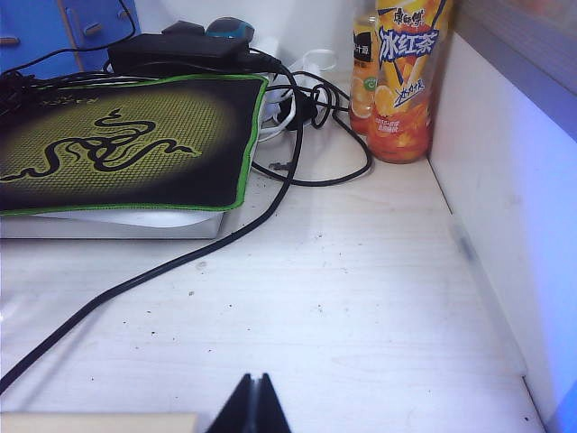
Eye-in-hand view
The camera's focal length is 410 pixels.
[request] My camera shows the bottle located at (411, 27); should I move up or down in this frame to point straight at it?
[reply] up
[request] How much reach is still needed along the approach axis to get level with the bottle located at (411, 27)? In centimetres, please. Digits only.
[reply] 33.0
[request] Horizontal alignment with the bottle located at (411, 27) requires moving which way, left or right?
[reply] right
